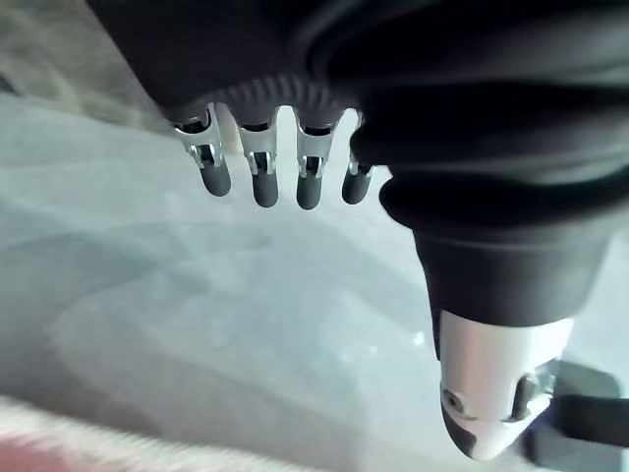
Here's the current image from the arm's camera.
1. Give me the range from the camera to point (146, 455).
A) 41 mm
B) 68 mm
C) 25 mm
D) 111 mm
D
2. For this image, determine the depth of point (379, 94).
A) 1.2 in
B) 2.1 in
B
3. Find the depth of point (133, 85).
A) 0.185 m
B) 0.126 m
A
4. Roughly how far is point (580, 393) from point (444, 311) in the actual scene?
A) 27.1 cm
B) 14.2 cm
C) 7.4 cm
B
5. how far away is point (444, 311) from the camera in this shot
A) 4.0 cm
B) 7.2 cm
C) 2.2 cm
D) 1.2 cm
B
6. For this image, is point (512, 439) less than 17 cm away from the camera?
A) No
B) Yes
B
